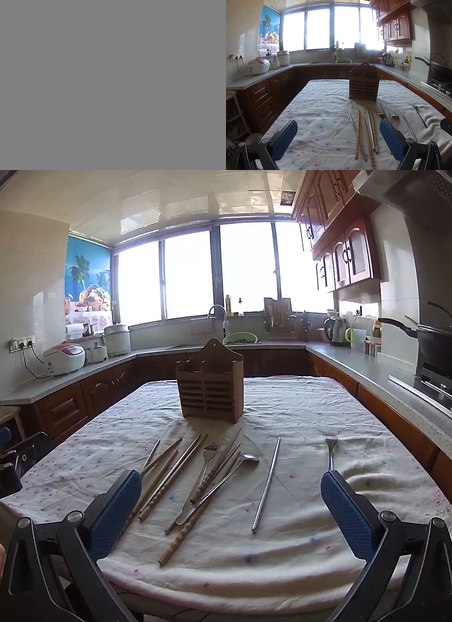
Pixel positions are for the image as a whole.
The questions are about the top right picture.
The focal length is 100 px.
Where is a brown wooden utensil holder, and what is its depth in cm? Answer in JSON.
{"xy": [363, 82], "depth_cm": 45.6}
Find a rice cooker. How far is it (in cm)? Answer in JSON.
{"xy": [258, 66], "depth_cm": 93.6}
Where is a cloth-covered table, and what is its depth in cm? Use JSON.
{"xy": [318, 114], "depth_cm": 37.1}
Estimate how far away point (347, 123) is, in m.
0.321
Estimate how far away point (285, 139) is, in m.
0.076
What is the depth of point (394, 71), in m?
1.086
